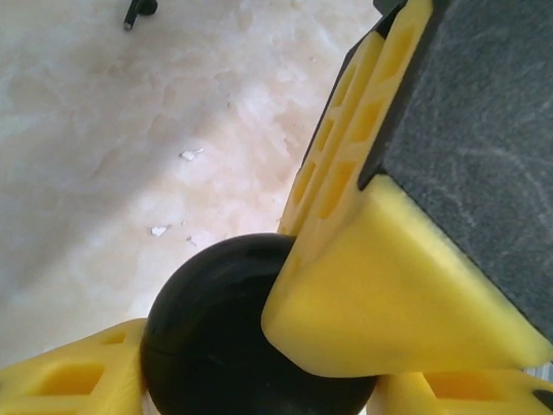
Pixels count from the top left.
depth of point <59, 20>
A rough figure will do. Around 23 cm
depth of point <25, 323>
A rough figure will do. Around 17 cm
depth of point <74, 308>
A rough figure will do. Around 18 cm
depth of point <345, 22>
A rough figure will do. Around 38 cm
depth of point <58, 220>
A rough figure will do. Around 19 cm
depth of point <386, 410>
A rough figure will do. Around 7 cm
